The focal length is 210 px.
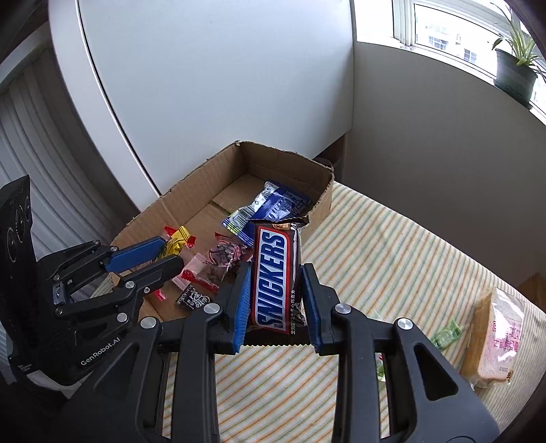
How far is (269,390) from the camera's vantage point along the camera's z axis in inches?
5.67

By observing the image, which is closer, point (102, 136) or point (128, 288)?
point (128, 288)

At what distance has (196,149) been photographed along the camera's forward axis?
30.1cm

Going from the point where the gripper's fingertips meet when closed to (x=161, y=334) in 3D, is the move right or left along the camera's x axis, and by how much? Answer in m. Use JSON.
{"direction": "left", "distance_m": 0.044}

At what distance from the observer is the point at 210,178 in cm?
29.3

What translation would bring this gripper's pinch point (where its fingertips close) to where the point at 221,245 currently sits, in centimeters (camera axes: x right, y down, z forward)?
(-5.6, -0.6, 8.4)

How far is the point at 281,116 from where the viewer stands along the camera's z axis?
399 millimetres

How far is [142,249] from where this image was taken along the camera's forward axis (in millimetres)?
151

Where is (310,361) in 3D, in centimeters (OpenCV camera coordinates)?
(3.4, 13.7, 16.1)

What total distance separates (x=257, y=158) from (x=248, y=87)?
0.135 meters

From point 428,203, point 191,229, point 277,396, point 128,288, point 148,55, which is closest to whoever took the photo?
point 128,288

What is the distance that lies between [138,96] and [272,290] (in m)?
0.268

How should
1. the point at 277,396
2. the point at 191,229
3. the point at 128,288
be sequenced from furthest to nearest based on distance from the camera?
the point at 191,229
the point at 277,396
the point at 128,288

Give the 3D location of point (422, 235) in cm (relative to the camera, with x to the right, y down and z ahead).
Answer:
(19.1, 2.7, 22.2)

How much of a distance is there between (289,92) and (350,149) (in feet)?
1.372

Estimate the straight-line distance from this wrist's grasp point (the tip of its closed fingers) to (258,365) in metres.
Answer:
0.112

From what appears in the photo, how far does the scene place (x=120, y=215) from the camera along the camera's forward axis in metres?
0.359

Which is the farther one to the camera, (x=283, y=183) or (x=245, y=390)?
(x=283, y=183)

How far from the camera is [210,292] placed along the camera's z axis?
0.646 ft

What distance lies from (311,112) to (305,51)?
0.515 ft

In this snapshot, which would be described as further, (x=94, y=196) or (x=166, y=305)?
(x=94, y=196)

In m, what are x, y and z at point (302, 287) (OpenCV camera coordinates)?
(0.015, 0.037, 0.104)

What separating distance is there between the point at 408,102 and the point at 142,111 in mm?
626

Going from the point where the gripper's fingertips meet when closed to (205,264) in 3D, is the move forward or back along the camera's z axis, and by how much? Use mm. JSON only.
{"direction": "forward", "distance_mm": 81}

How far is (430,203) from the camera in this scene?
58.0cm

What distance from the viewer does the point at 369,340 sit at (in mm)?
58

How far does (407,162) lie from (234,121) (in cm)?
55.5
